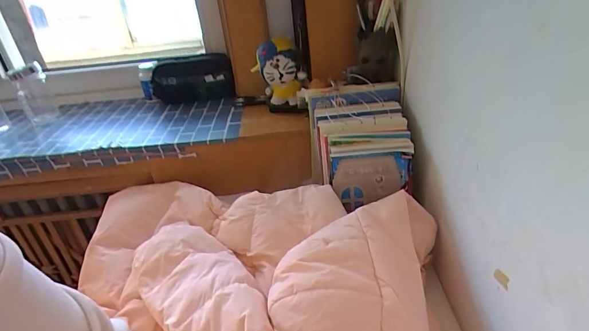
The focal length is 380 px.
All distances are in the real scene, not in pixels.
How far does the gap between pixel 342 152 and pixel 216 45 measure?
478 mm

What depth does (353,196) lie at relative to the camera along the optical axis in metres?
0.717

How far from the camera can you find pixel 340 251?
55.2 cm

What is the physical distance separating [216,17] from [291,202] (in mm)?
509

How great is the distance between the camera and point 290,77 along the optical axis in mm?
869

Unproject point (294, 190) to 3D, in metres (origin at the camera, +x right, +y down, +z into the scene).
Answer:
(0.001, 0.048, 0.720)

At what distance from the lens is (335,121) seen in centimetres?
73.4

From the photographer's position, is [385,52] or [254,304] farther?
[385,52]

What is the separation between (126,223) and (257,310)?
0.399 m

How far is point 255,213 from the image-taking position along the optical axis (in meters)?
0.692

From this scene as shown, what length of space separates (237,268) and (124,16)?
1689 mm

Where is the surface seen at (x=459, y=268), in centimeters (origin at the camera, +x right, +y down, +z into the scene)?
(27.0, 16.9, 62.2)

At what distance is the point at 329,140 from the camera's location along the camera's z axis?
0.711 metres

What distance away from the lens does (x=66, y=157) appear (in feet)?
2.738

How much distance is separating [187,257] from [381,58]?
54.7 cm

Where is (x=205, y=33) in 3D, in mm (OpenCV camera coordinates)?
(-223, -331, 952)

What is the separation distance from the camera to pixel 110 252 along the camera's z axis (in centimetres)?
73.4

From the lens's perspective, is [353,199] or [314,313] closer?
[314,313]

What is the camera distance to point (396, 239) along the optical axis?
1.881 ft

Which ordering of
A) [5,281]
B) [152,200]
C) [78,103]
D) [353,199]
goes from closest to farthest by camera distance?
1. [5,281]
2. [353,199]
3. [152,200]
4. [78,103]

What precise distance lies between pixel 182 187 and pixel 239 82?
0.318 meters

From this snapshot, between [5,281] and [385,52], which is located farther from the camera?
[385,52]

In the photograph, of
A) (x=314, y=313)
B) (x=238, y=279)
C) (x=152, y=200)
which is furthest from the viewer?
(x=152, y=200)
